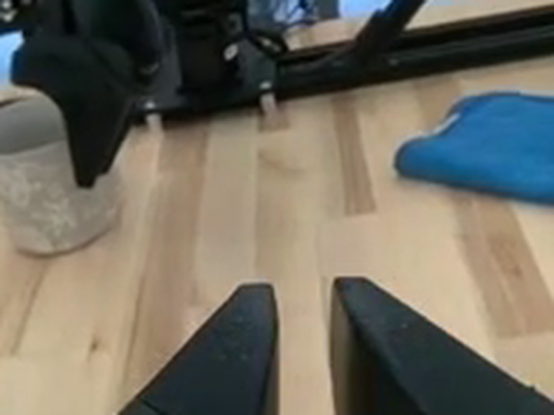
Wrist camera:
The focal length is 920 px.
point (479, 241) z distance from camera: 24.7 inches.
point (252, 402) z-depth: 2.9 inches.
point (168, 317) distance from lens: 24.1 inches.
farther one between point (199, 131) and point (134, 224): Point (199, 131).
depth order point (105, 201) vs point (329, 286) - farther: Point (105, 201).
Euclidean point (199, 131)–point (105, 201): 6.6 inches.
